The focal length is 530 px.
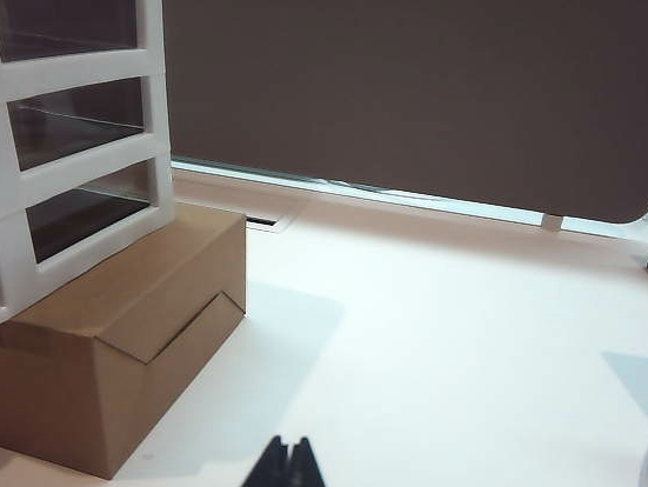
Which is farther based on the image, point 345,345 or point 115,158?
point 345,345

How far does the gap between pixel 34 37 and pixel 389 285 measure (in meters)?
0.344

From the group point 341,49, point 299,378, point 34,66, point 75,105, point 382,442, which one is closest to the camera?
point 34,66

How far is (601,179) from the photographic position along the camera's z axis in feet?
1.976

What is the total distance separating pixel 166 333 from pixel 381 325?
18.7cm

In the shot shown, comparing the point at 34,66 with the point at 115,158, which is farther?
the point at 115,158

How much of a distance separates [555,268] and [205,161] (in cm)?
48.5

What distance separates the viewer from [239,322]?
0.425m

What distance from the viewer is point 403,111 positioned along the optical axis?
2.077 feet

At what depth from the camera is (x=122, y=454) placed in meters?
0.296

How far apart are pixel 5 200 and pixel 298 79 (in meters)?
0.460

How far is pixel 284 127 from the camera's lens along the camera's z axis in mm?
687

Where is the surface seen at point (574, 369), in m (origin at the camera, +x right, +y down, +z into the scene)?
(0.191, 0.097, 0.403)

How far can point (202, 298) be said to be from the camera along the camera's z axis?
1.162ft

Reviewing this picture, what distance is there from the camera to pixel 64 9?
0.875 feet

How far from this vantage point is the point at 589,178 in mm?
605

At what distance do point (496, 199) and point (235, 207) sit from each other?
12.53 inches

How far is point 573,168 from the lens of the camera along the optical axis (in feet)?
1.987

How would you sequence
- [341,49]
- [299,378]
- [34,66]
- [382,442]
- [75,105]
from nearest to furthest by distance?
[34,66]
[75,105]
[382,442]
[299,378]
[341,49]

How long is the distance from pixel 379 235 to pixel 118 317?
37.9 cm

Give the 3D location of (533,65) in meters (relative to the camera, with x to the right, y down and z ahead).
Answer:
(0.223, -0.190, 0.569)

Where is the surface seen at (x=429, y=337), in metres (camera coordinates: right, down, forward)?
(0.086, 0.076, 0.430)

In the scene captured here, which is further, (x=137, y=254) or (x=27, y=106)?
(x=137, y=254)
